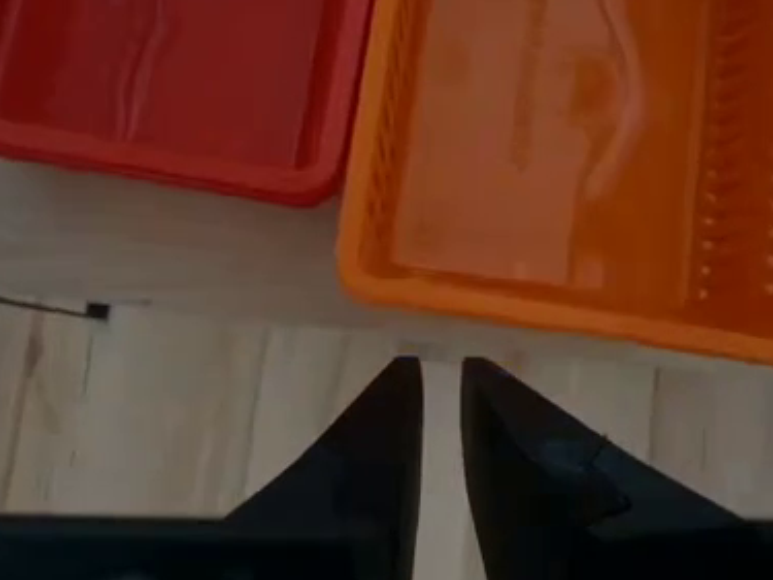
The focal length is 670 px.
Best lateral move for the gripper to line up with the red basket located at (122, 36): left.
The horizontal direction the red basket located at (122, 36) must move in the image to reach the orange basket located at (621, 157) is right.
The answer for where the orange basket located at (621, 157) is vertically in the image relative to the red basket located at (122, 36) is down.
